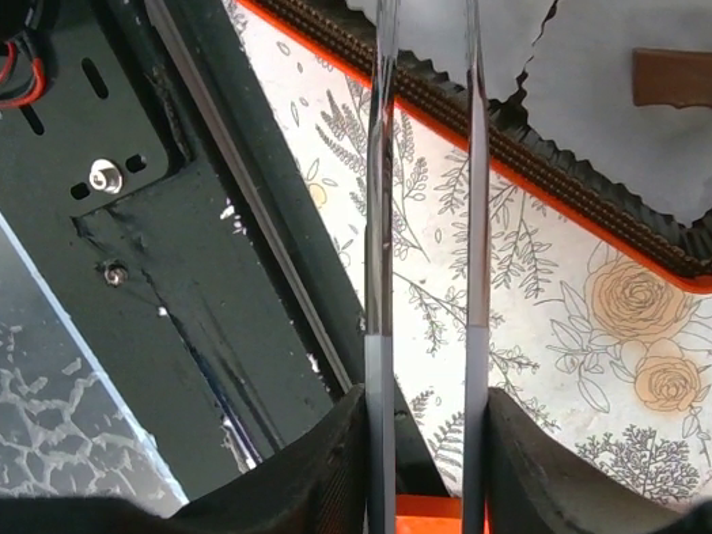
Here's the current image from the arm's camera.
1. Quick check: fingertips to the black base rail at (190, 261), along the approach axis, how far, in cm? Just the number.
11
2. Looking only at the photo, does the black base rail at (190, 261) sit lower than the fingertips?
no
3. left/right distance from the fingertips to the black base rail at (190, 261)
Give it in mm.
left by 112
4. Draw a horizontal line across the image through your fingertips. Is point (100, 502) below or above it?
below
